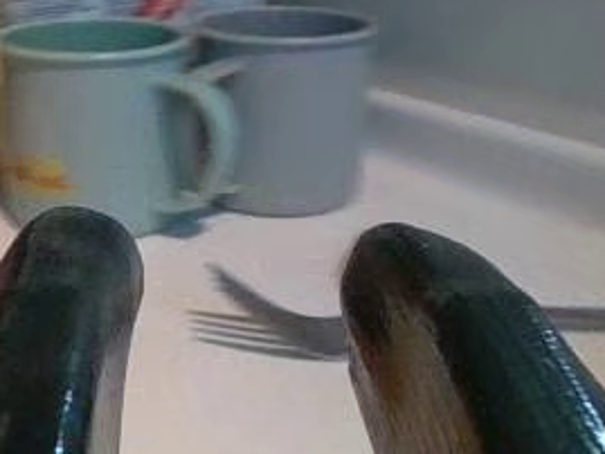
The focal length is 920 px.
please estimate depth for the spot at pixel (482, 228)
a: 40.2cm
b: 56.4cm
a: 40.2cm

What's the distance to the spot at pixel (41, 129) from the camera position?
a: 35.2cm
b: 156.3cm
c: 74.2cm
a: 35.2cm

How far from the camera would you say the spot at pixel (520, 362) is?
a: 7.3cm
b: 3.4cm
a: 7.3cm

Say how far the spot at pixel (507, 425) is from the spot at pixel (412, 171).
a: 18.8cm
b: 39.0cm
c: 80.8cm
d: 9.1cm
b: 39.0cm

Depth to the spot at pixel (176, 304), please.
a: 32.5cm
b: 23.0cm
a: 32.5cm

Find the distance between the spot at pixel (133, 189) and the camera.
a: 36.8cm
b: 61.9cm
a: 36.8cm

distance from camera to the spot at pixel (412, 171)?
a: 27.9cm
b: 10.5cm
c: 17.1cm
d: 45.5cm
d: 45.5cm

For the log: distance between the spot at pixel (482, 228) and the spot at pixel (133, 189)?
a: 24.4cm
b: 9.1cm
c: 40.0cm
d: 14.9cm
d: 14.9cm

